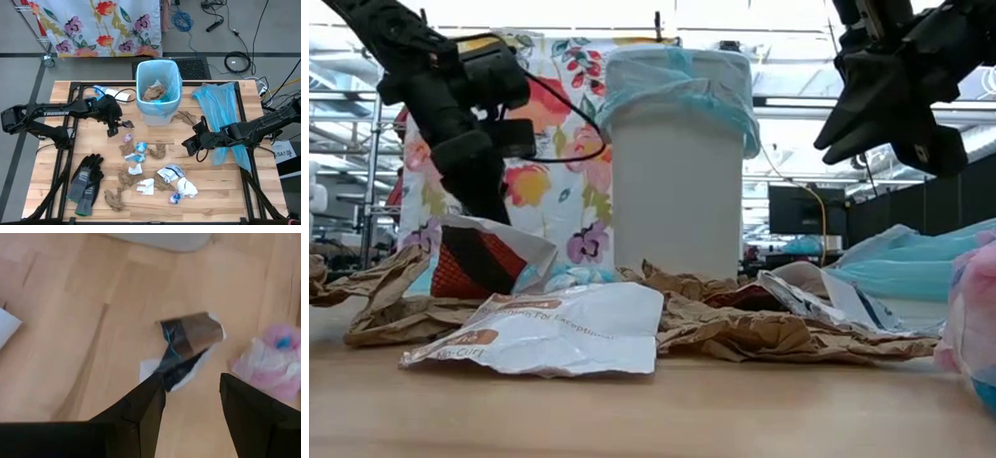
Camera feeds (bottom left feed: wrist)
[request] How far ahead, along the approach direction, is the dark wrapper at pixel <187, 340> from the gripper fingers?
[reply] 4.1cm.
